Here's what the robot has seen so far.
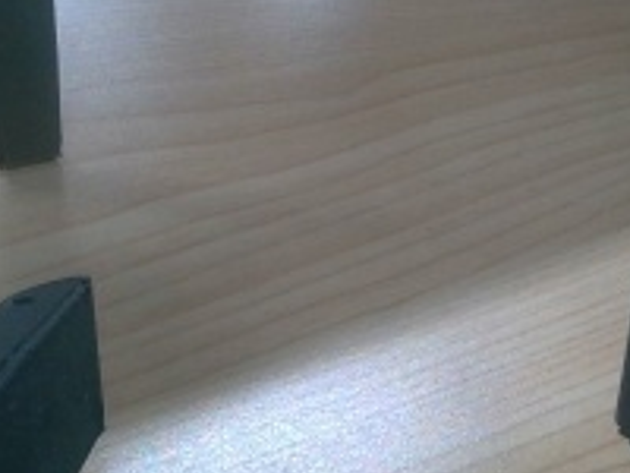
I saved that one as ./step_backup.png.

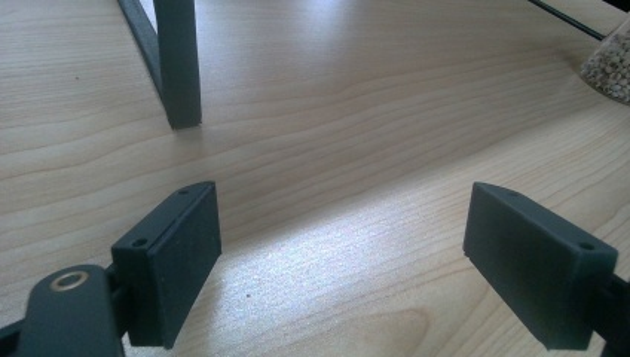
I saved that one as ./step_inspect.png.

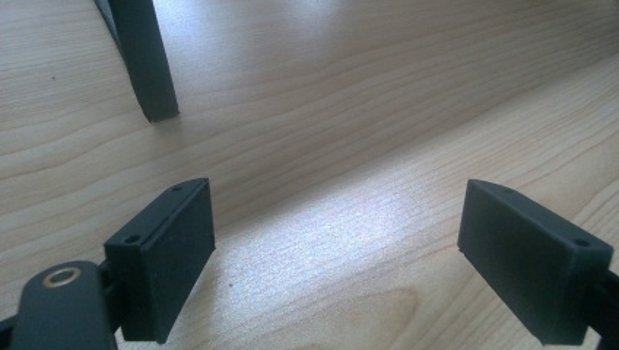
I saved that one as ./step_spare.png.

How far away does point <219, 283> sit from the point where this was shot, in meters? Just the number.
0.107

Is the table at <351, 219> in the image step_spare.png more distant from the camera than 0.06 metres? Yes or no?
Yes.

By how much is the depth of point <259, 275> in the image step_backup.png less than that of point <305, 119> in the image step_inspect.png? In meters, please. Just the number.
0.027

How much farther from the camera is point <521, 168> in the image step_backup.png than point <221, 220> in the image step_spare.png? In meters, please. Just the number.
0.070

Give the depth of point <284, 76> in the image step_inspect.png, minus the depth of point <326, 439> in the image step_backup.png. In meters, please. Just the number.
0.070

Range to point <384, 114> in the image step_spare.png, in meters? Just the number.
0.169

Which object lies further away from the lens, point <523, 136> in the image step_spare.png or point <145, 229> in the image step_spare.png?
point <523, 136> in the image step_spare.png

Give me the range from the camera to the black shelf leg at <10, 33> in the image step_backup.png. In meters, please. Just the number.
0.123

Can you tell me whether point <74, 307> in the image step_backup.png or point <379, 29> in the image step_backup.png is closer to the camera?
point <74, 307> in the image step_backup.png

